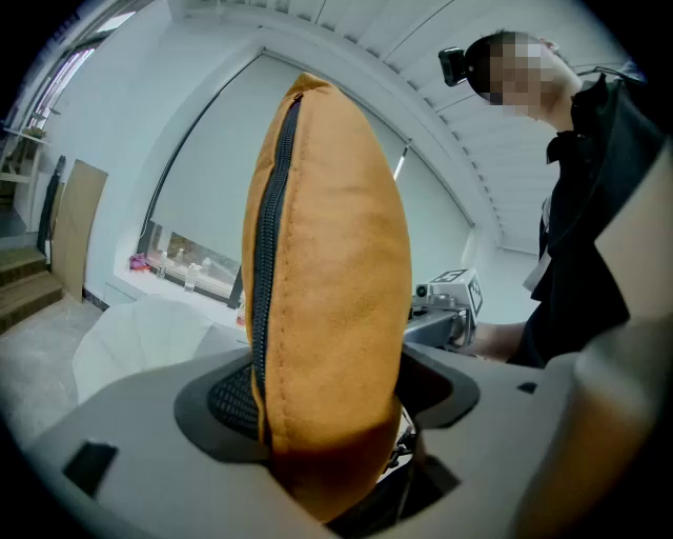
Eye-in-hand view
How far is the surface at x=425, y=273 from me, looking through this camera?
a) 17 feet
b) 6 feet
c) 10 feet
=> b)
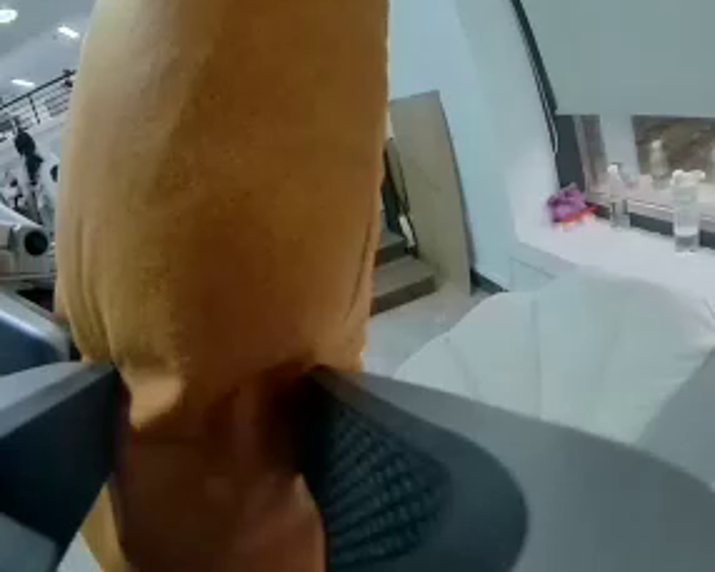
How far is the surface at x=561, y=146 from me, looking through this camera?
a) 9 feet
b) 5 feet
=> b)
